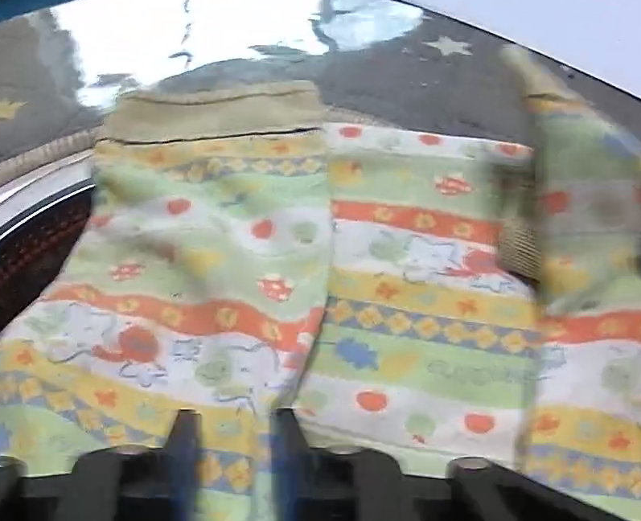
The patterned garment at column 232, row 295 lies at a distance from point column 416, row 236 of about 7.5 centimeters.
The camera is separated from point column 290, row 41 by 33.2 centimeters.
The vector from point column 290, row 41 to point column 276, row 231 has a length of 15.9 centimeters.
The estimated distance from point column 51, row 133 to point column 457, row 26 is 24.7 centimeters.
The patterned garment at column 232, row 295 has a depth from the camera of 19.7 centimeters.
